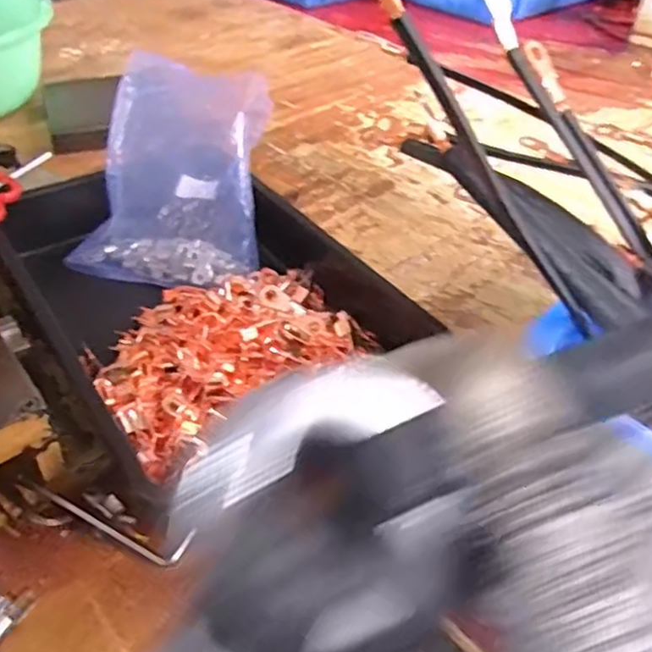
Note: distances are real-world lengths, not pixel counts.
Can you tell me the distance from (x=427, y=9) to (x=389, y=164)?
0.726 m

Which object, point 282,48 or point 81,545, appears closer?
point 81,545

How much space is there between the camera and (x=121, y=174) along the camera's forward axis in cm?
61.6

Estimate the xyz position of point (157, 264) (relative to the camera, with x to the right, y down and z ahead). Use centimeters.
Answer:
(-16.0, -5.9, 60.7)

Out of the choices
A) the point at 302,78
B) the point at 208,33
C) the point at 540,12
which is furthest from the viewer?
the point at 540,12

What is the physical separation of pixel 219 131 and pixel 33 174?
0.635 feet

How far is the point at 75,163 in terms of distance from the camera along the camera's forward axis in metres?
0.703

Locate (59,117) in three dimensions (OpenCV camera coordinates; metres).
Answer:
(-0.328, -0.258, 0.779)

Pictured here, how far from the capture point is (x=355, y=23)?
1.227 m

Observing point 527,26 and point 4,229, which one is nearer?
point 4,229

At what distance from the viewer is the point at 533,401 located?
0.156 metres

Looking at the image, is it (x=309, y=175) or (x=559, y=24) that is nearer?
(x=309, y=175)

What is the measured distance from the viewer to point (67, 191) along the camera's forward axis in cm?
60.0

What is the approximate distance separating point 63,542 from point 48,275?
0.283 meters

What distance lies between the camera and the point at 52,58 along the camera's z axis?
3.178ft

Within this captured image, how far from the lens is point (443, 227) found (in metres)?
0.701

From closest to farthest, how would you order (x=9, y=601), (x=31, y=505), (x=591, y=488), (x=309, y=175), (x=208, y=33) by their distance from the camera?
(x=591, y=488) → (x=9, y=601) → (x=31, y=505) → (x=309, y=175) → (x=208, y=33)

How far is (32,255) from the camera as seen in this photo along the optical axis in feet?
1.936

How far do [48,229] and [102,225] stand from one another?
0.162 feet

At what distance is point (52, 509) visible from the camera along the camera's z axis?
0.426 metres

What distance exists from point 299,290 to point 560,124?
9.86 inches

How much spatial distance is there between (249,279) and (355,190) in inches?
9.19

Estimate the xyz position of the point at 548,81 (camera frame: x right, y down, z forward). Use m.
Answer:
(0.141, -0.156, 0.418)
